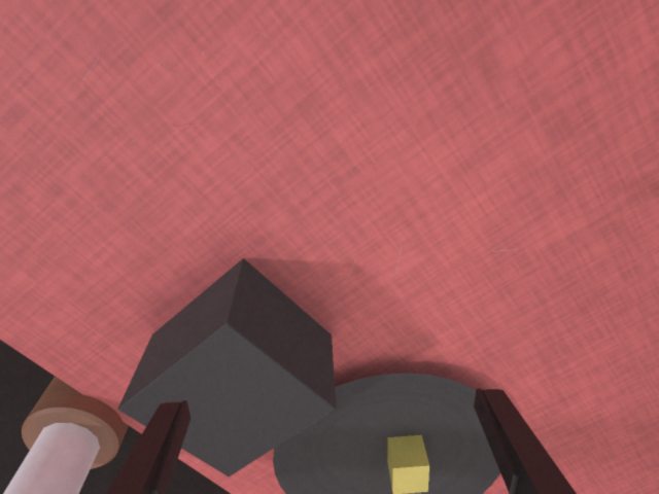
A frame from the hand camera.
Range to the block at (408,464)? 450 mm
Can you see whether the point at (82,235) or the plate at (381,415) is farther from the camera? the plate at (381,415)
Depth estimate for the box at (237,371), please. 318 mm
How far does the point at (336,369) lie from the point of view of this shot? 436 mm
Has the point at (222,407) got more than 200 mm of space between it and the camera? yep
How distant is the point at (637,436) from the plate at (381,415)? 290 mm
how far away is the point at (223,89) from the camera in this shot 309 mm
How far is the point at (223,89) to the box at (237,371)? 194 mm
